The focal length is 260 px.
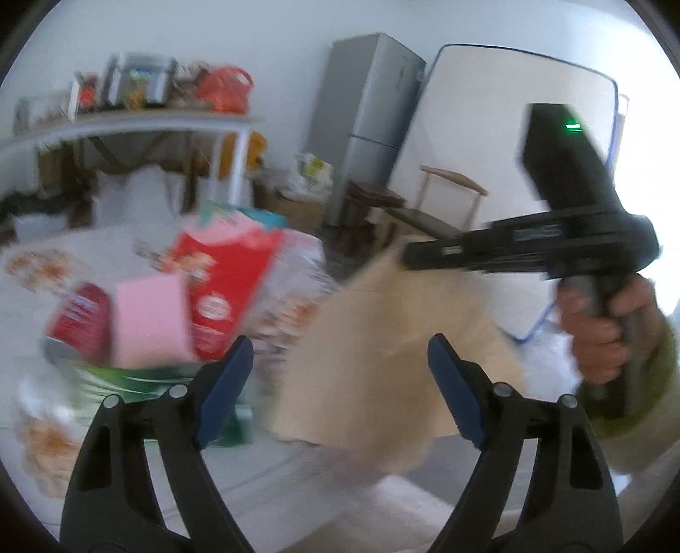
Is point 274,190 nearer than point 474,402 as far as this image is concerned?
No

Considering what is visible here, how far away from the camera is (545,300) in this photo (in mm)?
1138

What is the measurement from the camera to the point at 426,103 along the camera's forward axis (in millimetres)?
1631

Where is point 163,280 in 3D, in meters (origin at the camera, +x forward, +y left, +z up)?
(0.220, 0.180, -0.010)

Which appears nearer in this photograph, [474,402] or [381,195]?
[474,402]

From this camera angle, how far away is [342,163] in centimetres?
180.0

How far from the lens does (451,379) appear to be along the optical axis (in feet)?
0.283

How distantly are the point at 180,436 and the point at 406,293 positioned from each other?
0.148 metres

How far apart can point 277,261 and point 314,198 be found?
4.475 feet

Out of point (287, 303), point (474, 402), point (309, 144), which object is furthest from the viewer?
point (309, 144)

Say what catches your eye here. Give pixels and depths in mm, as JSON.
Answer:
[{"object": "tan paper bag", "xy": [383, 362], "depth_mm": 156}]

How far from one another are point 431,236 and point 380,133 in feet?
3.514

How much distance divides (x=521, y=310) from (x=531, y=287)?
0.488ft

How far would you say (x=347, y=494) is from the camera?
15.0cm

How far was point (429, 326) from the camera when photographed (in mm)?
161

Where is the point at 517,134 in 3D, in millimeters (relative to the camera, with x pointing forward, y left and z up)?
(1175, -1084, 842)

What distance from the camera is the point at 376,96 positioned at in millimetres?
1594

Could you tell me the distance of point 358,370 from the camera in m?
0.156
